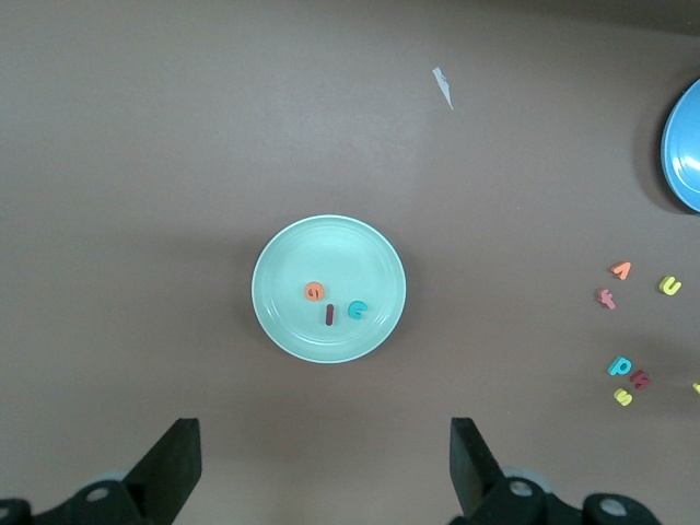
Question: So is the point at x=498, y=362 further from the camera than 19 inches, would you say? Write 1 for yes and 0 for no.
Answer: 1

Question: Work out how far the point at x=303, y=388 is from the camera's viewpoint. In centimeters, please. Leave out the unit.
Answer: 59.7

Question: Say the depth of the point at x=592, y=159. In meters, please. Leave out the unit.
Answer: 0.565

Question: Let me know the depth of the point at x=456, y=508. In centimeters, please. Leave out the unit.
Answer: 66.0

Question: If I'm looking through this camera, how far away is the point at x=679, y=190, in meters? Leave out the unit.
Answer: 0.568

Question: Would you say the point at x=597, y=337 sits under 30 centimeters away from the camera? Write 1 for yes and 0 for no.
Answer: 0

